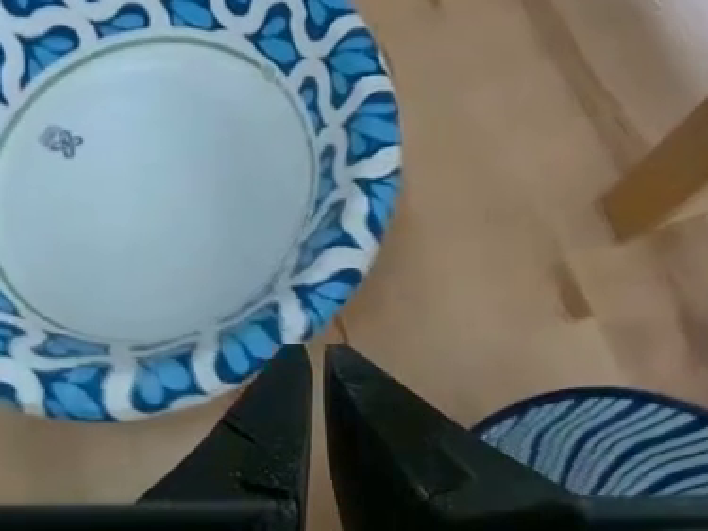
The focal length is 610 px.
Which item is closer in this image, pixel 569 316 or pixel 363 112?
pixel 363 112

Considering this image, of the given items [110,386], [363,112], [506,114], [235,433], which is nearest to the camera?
[235,433]

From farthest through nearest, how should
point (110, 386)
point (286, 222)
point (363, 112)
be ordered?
1. point (286, 222)
2. point (363, 112)
3. point (110, 386)

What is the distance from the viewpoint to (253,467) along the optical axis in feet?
0.208

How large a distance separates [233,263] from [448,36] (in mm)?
134

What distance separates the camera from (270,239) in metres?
0.220

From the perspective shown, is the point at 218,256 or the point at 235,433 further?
the point at 218,256

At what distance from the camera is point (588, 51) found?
0.266m

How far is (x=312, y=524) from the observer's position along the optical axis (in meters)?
0.199

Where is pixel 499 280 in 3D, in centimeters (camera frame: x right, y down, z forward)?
(5.1, 0.6, 23.1)

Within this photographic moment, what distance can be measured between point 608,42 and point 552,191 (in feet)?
0.243

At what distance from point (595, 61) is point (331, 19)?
0.383 ft

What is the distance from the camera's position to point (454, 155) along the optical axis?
9.72 inches

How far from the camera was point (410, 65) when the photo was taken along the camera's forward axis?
0.260m

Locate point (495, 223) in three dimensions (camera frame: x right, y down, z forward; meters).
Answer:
(0.051, -0.015, 0.238)

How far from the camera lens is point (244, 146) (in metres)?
0.237

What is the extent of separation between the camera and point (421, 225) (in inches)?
9.30

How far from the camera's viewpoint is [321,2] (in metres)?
0.215

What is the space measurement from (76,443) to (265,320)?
8.7 cm

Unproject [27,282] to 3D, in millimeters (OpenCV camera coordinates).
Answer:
(-119, 6, 211)

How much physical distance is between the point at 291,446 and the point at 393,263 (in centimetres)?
16.4

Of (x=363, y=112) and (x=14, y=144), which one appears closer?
(x=363, y=112)

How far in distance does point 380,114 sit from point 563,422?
0.106 m
